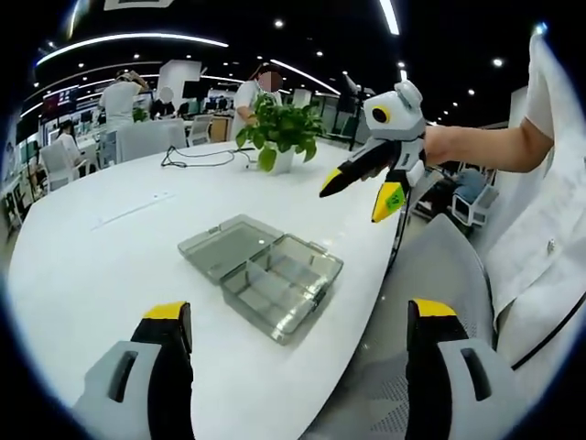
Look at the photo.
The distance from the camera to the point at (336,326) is 24.3 centimeters.
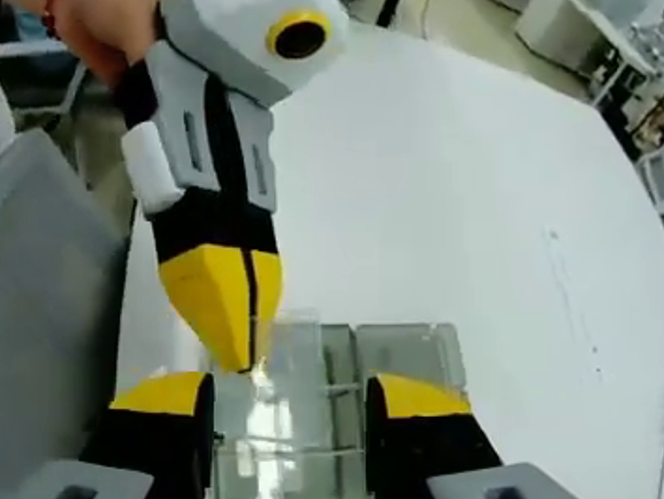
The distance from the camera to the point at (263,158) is 18.5 centimeters.
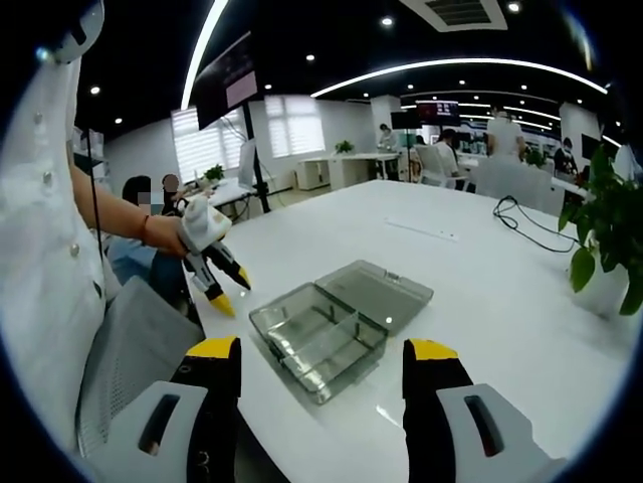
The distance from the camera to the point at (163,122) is 331.3 centimeters.
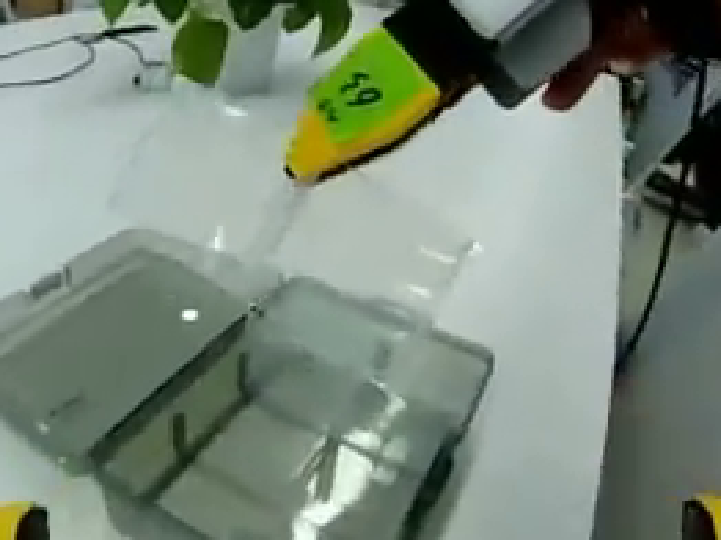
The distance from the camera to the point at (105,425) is 21.8 centimeters.
